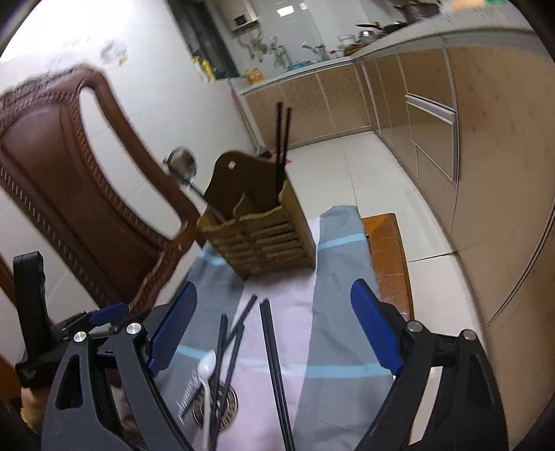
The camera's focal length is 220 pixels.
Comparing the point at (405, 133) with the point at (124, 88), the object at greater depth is the point at (405, 133).
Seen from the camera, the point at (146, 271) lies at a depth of 335 millimetres.
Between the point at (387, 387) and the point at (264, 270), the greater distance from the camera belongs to the point at (264, 270).
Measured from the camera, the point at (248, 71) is 2088 millimetres away.
